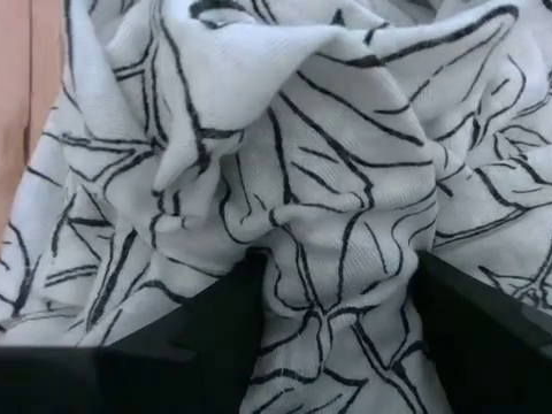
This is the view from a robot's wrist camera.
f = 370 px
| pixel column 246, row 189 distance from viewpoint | 3.4 in |
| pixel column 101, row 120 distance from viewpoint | 3.4 in |
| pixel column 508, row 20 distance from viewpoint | 3.4 in |
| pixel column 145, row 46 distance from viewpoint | 3.5 in |
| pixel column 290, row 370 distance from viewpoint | 3.4 in |
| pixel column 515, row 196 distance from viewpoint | 3.7 in |
